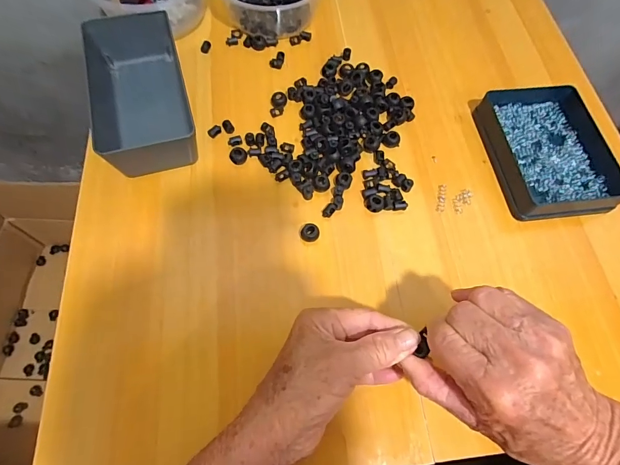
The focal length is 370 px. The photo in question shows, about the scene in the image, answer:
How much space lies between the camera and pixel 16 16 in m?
0.556

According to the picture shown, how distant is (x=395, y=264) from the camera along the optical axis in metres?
0.351

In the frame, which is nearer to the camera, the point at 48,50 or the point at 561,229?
the point at 561,229

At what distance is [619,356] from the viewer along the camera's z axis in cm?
32.7

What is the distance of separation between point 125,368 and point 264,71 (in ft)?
1.165

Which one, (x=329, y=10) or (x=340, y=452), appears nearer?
(x=340, y=452)

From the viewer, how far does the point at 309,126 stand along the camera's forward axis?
41.0cm

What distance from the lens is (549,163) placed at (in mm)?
396

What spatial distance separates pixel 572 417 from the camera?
0.209 metres

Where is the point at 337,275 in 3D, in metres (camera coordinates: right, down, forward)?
(0.026, 0.040, 0.344)

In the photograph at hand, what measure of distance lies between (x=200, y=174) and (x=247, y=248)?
100 mm

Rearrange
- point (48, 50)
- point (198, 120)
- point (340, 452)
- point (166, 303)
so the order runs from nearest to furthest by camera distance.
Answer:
1. point (340, 452)
2. point (166, 303)
3. point (198, 120)
4. point (48, 50)

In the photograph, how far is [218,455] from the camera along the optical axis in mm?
216

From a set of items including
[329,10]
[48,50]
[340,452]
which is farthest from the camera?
[48,50]

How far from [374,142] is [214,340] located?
0.830 ft

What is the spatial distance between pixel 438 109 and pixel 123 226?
14.47 inches

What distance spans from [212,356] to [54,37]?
59.1 cm

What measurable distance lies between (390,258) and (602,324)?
200 mm

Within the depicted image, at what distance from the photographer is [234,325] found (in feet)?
1.046

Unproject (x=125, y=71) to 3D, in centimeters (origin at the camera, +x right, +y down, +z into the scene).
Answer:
(-21.8, -19.1, 43.7)

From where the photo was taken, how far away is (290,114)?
1.384 feet

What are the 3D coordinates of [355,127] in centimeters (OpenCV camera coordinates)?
(5.0, -11.5, 40.6)

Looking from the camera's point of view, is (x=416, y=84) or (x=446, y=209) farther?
(x=416, y=84)
